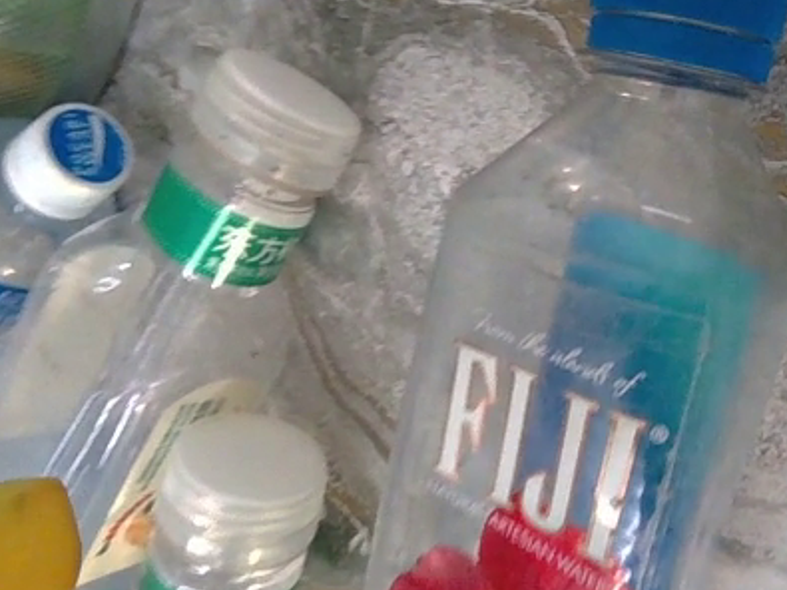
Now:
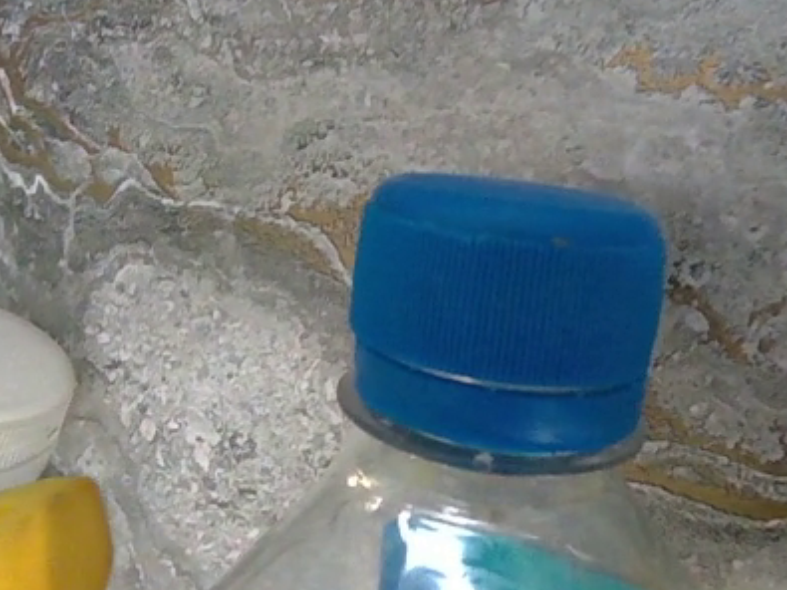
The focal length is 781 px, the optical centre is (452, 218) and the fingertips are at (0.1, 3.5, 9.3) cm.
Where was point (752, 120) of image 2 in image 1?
out of view
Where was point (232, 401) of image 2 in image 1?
[472, 144]
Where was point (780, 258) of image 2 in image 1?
out of view
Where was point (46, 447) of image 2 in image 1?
[338, 167]
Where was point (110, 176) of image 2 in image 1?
out of view
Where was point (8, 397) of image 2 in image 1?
[325, 117]
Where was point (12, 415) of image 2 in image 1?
[327, 128]
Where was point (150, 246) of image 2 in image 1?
[426, 34]
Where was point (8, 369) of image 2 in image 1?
[325, 104]
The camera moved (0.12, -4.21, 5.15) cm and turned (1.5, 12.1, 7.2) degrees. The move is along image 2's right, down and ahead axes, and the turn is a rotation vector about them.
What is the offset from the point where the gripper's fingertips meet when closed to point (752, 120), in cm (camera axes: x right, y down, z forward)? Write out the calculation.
Same point in image 1: out of view, so can't triangulate
Depth by eye ~ 9.6 cm
Right of the camera = (x - centre x) * depth / focal length = (752 - 452) * 9.6 / 781 = 3.7 cm
Down from the camera = (y - centre y) * depth / focal length = (120 - 218) * 9.6 / 781 = -1.2 cm
From the fingertips = (right, down, depth) - fingertips = (3.7, -1.2, 9.6) - (0.1, 3.5, 9.3) = (3.6, -4.7, 0.3) cm
If I closed now, would that point be between the fingertips? no
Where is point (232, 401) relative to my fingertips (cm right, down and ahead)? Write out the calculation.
Same point in image 1: (472, 144)
Lens distortion: small
Without the rotation = (472, 144) rotated by (-1.5, -12.1, -7.2) degrees = (298, 172)
Disparity in y = 172 - 401 = -229 px
Pixels from centre = 172 - 218 = -46 px
Depth = (focal length * move down - pixels from centre * move ahead) / disparity = (781 * (-4.21) - (-46) * 5.15) / (-229) = (-3288.01 - (-236.9)) / (-229) = -3051.11 / (-229) = 13.3 cm
Right of the camera = (x - centre x) * depth / focal length = (232 - 452) * 13.3 / 781 = -3.7 cm
Down from the camera = (y - centre y) * depth / focal length = (401 - 218) * 13.3 / 781 = 3.1 cm
From the fingertips = (right, down, depth) - fingertips = (-3.7, 3.1, 13.3) - (0.1, 3.5, 9.3) = (-3.8, -0.4, 4.0) cm
If I closed now, would that point be between the fingertips? no
